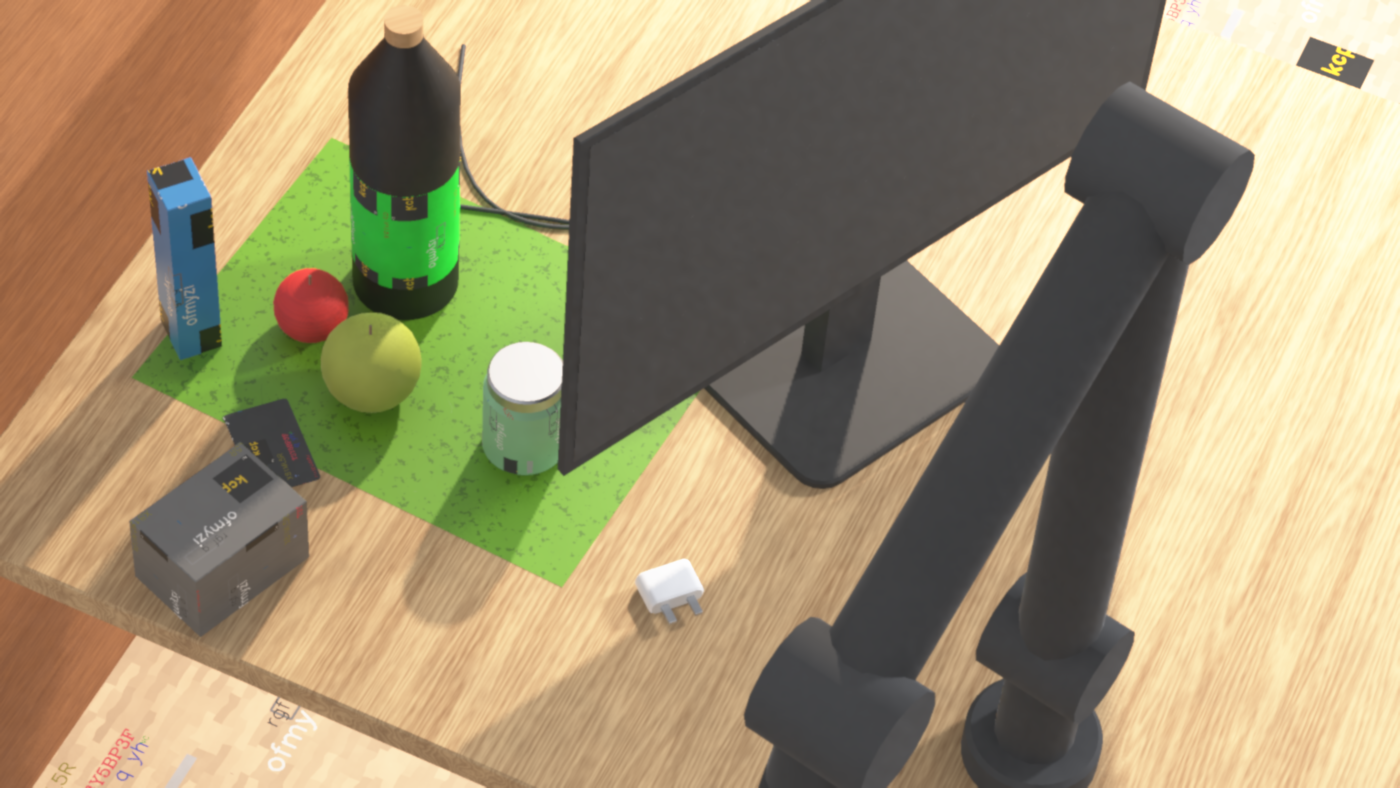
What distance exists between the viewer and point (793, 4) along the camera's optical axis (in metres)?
3.244

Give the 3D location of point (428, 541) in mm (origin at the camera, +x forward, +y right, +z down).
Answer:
(2866, -213, 116)

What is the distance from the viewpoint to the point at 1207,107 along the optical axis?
3.198 m

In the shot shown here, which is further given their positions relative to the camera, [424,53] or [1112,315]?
[424,53]

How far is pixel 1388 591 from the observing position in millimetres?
2891

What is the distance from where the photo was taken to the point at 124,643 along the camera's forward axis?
3.863m

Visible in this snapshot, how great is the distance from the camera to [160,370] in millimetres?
2953

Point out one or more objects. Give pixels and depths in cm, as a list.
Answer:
- monitor [819,217]: 277.7 cm
- box [220,539]: 276.4 cm

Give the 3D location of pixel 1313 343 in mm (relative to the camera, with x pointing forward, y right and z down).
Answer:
(3042, 511, -42)

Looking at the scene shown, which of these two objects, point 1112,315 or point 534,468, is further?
point 534,468

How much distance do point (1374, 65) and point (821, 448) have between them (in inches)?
70.69

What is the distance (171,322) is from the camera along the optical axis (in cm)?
294.2

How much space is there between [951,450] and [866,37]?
53.2cm

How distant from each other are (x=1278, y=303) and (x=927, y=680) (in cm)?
49.8

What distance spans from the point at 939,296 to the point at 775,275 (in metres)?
0.282

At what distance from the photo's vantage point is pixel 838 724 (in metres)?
2.170

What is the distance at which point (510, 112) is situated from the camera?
3.146 meters

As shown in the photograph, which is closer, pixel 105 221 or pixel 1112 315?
pixel 1112 315
